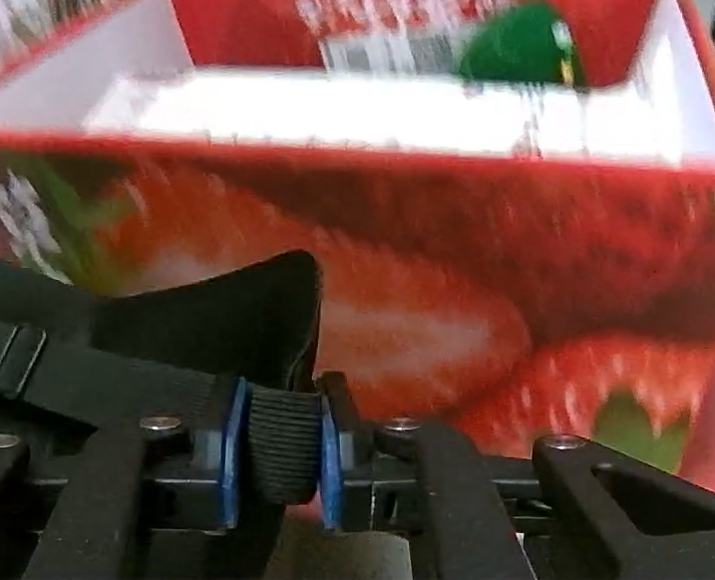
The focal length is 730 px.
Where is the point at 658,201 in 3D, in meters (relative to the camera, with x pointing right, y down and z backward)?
(0.078, -0.021, -0.180)

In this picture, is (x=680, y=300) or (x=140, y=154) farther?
(x=140, y=154)

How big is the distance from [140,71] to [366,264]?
24.5 cm

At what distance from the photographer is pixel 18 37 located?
60.8 cm

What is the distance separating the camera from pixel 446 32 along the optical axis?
0.39m

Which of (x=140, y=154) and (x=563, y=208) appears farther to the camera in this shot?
(x=140, y=154)

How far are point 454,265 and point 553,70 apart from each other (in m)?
0.17

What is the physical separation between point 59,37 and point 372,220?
231mm

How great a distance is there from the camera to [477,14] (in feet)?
1.24

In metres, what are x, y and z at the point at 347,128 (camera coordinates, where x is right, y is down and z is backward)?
(-0.004, -0.065, -0.294)

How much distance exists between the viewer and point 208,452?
9.9 centimetres

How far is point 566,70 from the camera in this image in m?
0.33

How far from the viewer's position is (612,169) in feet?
0.59

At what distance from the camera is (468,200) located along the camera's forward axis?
7.77 inches

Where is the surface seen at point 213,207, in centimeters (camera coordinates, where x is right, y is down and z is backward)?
(-4.4, -2.5, -22.7)

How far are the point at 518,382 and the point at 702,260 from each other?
7.3 centimetres

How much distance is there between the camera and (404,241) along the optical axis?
21.2cm

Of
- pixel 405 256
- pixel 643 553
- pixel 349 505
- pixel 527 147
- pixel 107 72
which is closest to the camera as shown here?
pixel 643 553

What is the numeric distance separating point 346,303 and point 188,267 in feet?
0.18

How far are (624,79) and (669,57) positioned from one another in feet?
0.24

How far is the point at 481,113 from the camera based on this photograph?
29.6 centimetres

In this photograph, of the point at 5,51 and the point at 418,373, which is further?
the point at 5,51

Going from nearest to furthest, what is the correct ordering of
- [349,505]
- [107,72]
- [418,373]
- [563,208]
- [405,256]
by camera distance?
[349,505], [563,208], [405,256], [418,373], [107,72]
